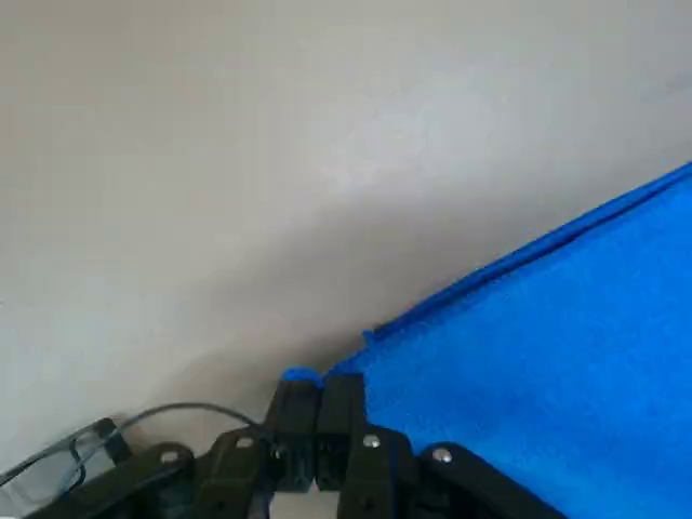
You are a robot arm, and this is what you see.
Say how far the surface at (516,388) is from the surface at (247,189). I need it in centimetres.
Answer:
18.2
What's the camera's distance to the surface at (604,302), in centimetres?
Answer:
21.6
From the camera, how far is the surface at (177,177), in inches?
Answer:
9.2
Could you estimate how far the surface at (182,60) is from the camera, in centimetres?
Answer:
22.4
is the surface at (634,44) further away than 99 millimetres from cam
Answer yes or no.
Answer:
Yes
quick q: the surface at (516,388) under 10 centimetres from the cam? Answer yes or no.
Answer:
No
